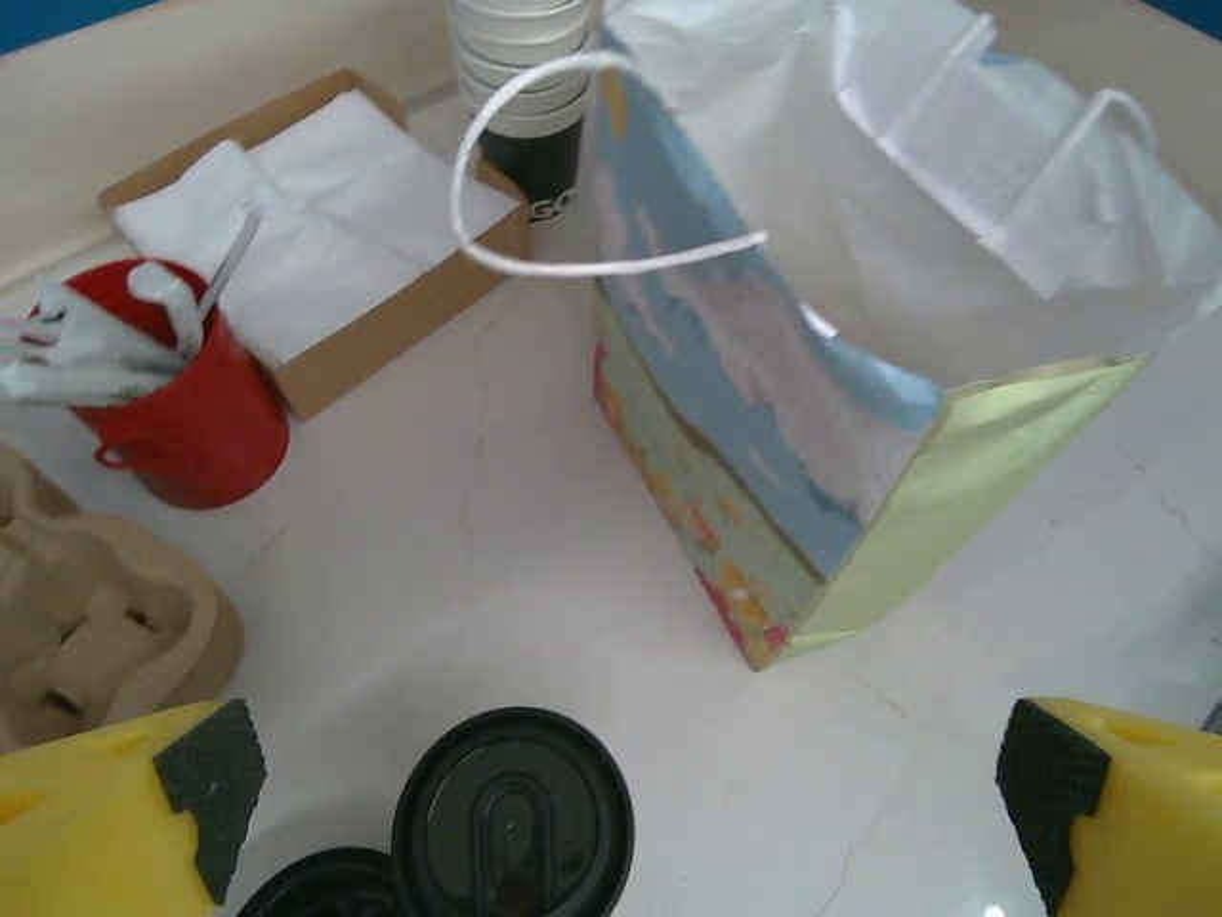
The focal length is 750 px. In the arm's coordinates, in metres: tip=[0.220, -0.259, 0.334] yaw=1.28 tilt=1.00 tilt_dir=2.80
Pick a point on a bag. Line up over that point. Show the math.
Bag: pixel (860, 383)
Where the gripper would land: (591, 855)
Offset right in the picture ≈ 0.070 m
Offset up in the picture ≈ 0.104 m
Picture right, in the arm's axes = (cos(yaw), sin(yaw)) = (cos(1.28), sin(1.28)) = (0.287, 0.958)
Picture up, in the arm's axes = (-sin(yaw), cos(yaw)) = (-0.958, 0.287)
Move = offset right * picture right + offset up * picture up = 0.070 * (0.287, 0.958) + 0.104 * (-0.958, 0.287) = (-0.080, 0.097) m
New position = tip + move = (0.220, -0.259) + (-0.080, 0.097) = (0.140, -0.162) m
Distance to move = sqrt((-0.080)^2 + 0.097^2) = 0.126 m
Lined up already (within 0.02 m)? 0.126 >= 0.02, so no
